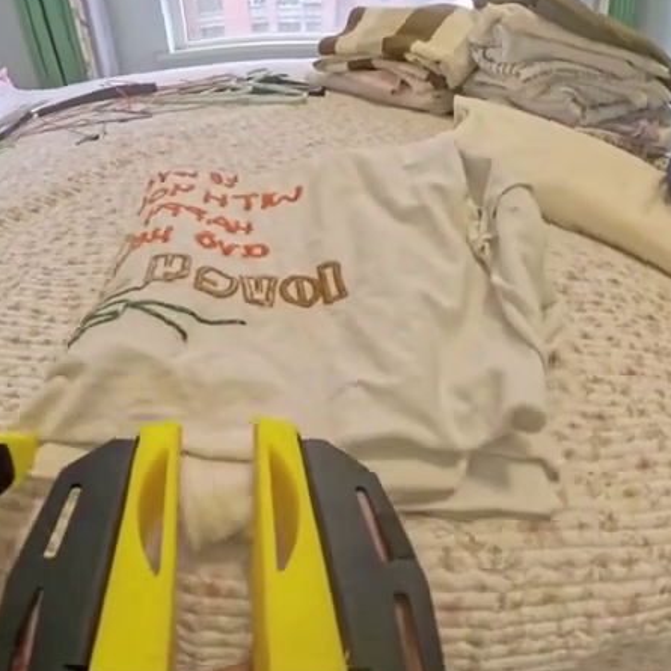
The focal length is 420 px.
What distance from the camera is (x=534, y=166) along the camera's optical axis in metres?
0.532

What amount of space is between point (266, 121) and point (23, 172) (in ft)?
1.702

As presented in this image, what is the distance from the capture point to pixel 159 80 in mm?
1317

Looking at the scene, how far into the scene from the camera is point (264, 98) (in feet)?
3.245

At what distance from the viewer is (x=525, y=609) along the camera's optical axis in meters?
0.198

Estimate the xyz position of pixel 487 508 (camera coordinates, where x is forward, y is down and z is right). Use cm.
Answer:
(22.5, 9.2, 9.1)

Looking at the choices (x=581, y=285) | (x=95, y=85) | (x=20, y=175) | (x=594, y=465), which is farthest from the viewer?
(x=95, y=85)

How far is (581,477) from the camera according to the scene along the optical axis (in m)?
0.248

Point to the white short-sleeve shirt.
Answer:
(364, 333)

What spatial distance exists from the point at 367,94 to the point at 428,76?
6.67 inches

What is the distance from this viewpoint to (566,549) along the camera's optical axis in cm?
21.4

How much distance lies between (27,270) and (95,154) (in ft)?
1.593

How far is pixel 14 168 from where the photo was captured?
29.20 inches

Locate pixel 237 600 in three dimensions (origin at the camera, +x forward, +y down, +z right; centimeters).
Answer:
(17.7, 13.0, -4.4)

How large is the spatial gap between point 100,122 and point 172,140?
428mm

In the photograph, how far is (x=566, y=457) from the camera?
0.258m

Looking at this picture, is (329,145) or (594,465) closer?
(594,465)
